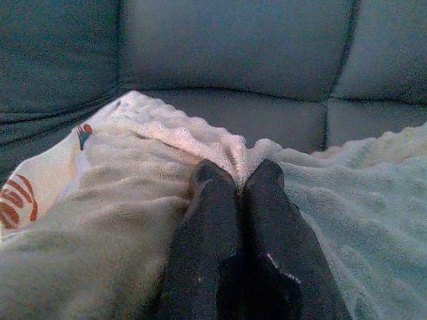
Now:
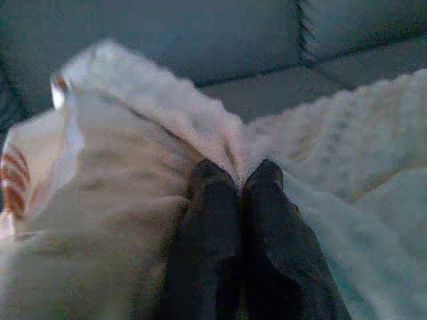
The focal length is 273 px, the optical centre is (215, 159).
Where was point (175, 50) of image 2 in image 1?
hidden
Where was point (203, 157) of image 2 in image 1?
moved
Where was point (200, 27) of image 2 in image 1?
hidden
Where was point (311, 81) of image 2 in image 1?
hidden
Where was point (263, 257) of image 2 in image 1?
on the gripper
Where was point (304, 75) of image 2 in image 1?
hidden
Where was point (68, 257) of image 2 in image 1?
on the gripper
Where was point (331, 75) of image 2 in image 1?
hidden
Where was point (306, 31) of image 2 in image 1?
hidden
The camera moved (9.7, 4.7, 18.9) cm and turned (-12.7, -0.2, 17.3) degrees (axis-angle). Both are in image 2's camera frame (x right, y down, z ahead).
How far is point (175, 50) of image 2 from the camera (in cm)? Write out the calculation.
Same point in image 1: hidden, so can't triangulate
Estimated depth ≈ 44.8 cm
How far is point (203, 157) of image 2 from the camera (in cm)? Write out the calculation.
Same point in image 1: it moved, so can't triangulate
Estimated depth ≈ 10.6 cm
